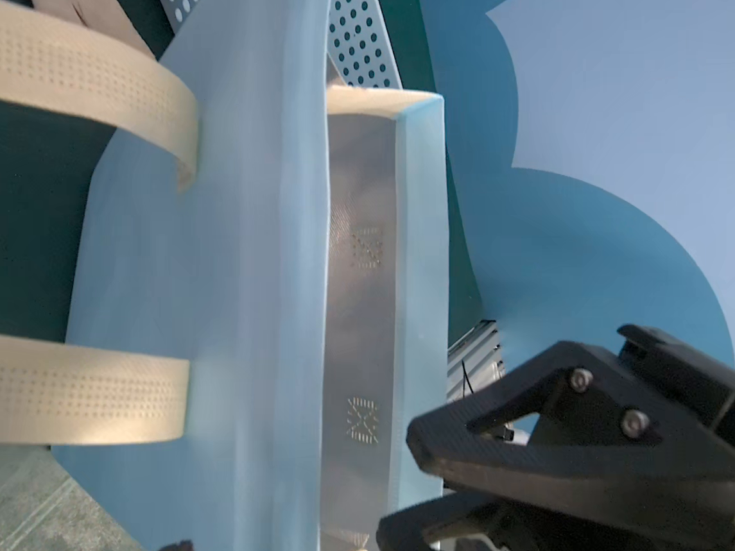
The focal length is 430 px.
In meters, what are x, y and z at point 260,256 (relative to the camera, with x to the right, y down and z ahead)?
(-0.031, -0.004, 0.120)

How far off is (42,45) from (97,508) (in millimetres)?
331

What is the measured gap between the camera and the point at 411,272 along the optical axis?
217mm

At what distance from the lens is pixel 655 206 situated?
2.100 feet

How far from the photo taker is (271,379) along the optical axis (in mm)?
112

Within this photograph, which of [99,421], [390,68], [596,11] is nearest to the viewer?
[99,421]

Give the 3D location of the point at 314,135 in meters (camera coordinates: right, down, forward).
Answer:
(-0.016, -0.036, 0.122)

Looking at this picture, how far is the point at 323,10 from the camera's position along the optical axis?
0.13 metres

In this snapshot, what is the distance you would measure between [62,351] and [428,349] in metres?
0.16

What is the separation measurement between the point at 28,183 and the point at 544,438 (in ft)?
1.16

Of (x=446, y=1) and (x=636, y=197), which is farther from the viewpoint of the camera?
(x=446, y=1)

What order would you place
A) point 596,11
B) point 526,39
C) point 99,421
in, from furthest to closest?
point 526,39 → point 596,11 → point 99,421

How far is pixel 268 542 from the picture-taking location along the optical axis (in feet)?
0.35

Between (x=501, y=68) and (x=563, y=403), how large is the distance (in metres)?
0.65

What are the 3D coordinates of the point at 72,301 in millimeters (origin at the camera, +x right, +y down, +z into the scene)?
(-218, 18, 298)

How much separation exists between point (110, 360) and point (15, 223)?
0.833 ft

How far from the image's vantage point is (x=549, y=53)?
2.168 ft

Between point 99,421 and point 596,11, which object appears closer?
point 99,421

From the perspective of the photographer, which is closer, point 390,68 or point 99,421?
point 99,421

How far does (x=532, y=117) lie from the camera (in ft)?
2.28

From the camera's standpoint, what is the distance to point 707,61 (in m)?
0.57

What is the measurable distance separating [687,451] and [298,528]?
103 mm

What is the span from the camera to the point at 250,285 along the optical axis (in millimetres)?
120
